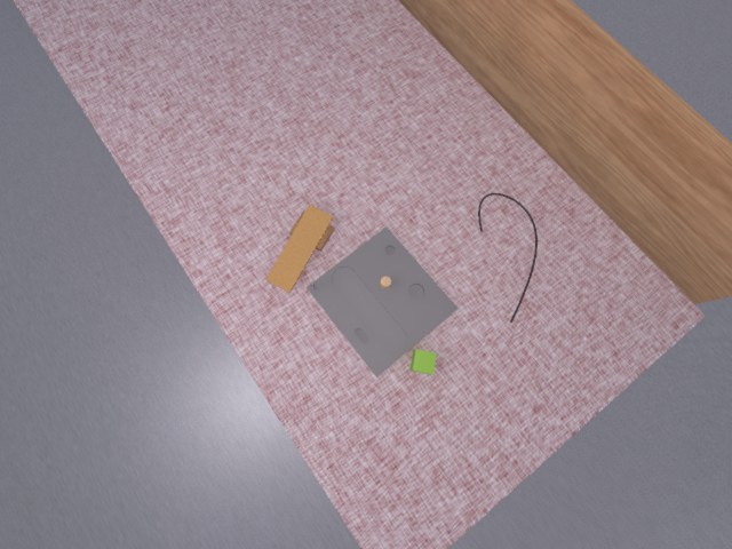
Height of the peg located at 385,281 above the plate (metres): 0.022
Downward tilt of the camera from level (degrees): 75
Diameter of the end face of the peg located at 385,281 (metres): 0.017
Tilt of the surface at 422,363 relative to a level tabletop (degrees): 0
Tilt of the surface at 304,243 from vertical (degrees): 82
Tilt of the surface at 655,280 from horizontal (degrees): 0
